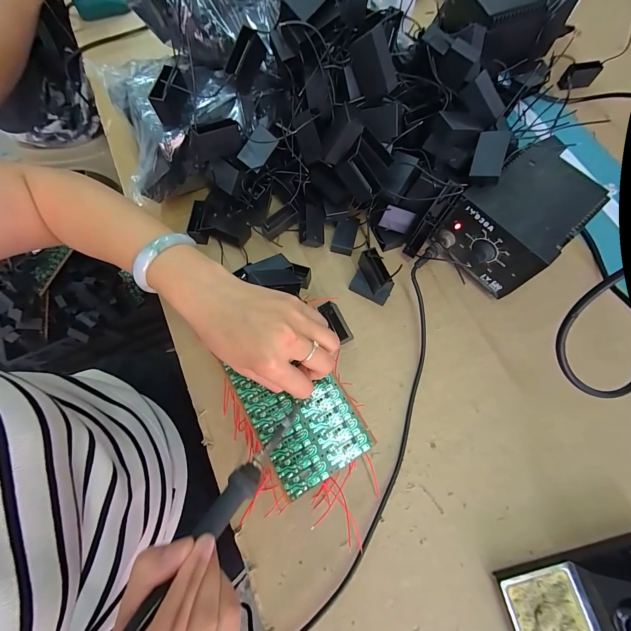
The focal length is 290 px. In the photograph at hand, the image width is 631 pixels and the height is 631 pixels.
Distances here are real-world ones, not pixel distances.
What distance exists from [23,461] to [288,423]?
18.1 centimetres

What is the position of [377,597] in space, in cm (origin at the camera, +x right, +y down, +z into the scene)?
(5.9, 26.6, 27.7)

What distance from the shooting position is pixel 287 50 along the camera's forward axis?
28.8cm

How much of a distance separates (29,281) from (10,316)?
3.78 inches

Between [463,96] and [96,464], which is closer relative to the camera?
[96,464]

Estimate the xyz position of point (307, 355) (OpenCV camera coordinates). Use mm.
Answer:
(-6, 31, 229)

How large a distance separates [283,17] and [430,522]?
48.7 centimetres

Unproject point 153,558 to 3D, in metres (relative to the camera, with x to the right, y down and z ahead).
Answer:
(-0.100, 0.150, 0.182)

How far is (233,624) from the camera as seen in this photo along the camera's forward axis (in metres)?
0.183

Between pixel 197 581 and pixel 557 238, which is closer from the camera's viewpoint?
pixel 197 581

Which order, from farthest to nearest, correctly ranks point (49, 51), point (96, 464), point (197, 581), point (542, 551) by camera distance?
1. point (49, 51)
2. point (542, 551)
3. point (96, 464)
4. point (197, 581)

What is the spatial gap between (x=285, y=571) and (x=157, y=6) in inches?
22.90

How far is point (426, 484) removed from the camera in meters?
0.308

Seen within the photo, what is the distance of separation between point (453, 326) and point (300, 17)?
1.124 ft

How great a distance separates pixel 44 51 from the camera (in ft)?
2.266

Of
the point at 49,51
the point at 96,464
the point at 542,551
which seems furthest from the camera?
the point at 49,51

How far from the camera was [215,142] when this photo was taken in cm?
33.7

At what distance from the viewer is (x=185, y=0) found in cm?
30.3

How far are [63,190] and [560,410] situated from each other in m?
0.549

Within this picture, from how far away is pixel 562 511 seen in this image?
0.302 m

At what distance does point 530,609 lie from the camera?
26.3cm

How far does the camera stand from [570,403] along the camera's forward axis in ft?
1.083

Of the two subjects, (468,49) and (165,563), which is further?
(468,49)
